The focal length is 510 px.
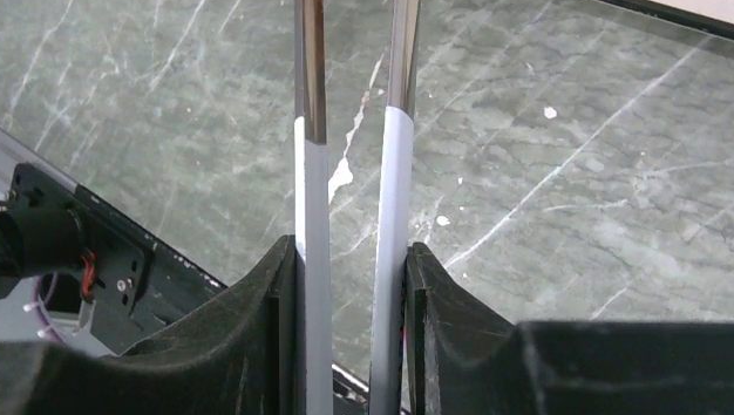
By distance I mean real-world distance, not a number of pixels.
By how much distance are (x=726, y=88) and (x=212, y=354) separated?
29.2 cm

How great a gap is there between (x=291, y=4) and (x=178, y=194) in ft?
0.61

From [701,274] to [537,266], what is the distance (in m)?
0.09

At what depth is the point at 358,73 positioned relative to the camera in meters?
0.35

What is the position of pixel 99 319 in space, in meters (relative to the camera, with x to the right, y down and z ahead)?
(-0.256, 0.107, 0.493)

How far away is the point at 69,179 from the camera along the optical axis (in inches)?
19.65

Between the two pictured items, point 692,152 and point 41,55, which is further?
point 41,55

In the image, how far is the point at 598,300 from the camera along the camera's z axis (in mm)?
296

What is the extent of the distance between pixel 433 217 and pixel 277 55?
0.554 ft

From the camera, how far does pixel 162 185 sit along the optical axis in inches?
17.49

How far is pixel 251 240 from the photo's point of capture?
1.335ft

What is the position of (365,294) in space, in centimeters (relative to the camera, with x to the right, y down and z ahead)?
(-0.1, 6.2, 36.6)

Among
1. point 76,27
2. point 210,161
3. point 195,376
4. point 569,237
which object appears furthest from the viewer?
point 76,27

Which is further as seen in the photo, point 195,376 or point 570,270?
point 570,270

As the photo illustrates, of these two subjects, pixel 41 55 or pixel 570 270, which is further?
pixel 41 55

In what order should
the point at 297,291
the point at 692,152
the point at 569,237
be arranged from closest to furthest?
the point at 297,291 < the point at 692,152 < the point at 569,237

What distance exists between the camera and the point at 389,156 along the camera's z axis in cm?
14.8

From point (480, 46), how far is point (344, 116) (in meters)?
0.10

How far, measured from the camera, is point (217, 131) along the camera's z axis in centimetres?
41.1

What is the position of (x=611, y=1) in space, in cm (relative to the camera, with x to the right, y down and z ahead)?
(13.1, -11.0, 26.4)

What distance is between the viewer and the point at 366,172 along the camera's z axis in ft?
1.17

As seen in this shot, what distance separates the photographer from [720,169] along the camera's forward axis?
0.861 feet

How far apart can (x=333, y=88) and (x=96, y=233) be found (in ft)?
0.91
